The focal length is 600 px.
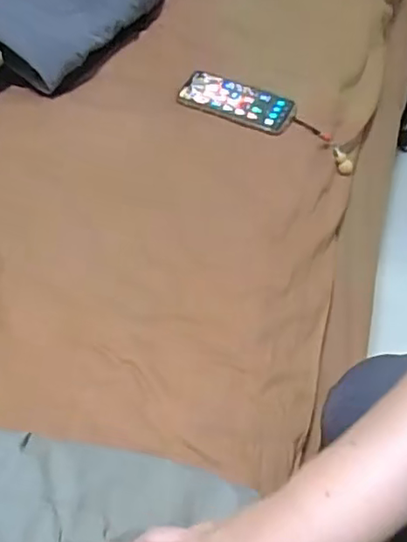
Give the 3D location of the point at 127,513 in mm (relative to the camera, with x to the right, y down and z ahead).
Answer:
(-58, 183, 439)

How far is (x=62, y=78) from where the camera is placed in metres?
0.811

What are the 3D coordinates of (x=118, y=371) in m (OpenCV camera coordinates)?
(-0.080, 0.094, 0.552)

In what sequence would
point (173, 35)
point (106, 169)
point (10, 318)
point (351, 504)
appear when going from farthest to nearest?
1. point (173, 35)
2. point (106, 169)
3. point (10, 318)
4. point (351, 504)

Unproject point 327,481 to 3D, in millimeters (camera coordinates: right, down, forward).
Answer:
(65, 111, 312)

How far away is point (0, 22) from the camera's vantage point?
0.768 meters

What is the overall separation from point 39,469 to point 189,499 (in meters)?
0.118

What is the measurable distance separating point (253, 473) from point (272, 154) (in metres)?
0.406

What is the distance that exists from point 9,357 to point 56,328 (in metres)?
0.053

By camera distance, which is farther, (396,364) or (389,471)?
(396,364)

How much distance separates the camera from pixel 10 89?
81.4 cm

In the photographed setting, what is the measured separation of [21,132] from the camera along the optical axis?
28.98 inches

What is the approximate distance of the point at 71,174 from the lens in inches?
27.08

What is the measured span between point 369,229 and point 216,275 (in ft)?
3.540

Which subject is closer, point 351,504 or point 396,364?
point 351,504

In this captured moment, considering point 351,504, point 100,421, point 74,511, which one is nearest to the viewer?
point 351,504

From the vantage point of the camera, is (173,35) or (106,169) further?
(173,35)

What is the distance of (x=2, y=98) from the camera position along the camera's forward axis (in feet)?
2.630

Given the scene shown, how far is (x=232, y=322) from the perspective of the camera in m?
0.613

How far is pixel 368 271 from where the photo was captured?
5.474 ft

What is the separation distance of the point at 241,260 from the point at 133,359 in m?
0.175

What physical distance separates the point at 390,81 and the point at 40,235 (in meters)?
1.042

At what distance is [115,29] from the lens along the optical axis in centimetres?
89.6
